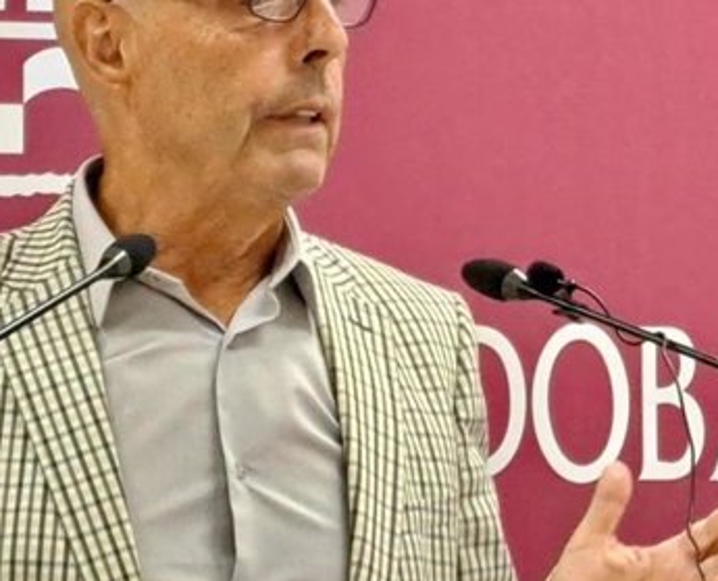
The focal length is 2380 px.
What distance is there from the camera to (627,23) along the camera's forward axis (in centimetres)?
312

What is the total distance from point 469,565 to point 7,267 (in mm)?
616

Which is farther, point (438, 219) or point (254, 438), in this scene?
point (438, 219)

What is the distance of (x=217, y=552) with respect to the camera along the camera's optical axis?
8.25 feet

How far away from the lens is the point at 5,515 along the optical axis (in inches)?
96.2

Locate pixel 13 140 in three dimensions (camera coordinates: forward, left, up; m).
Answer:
(2.95, 0.43, 0.19)

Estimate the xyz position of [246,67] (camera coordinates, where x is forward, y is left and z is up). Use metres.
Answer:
(2.56, 0.12, 0.24)

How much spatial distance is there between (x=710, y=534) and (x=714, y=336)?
0.96 metres

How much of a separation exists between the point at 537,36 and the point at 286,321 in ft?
2.11

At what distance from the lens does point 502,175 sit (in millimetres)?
3076

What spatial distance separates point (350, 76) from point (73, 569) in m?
0.89

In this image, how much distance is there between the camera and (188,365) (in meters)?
2.59

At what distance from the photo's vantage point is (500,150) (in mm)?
3080

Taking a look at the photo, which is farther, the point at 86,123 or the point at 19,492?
the point at 86,123

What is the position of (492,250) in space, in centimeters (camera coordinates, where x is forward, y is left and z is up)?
(307, -17, 5)

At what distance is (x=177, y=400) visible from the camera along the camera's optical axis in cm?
258

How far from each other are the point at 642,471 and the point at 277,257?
650 mm

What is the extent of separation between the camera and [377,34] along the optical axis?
3063 millimetres

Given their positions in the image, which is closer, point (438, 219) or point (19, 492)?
point (19, 492)

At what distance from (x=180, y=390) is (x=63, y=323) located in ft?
0.51

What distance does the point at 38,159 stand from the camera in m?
2.95
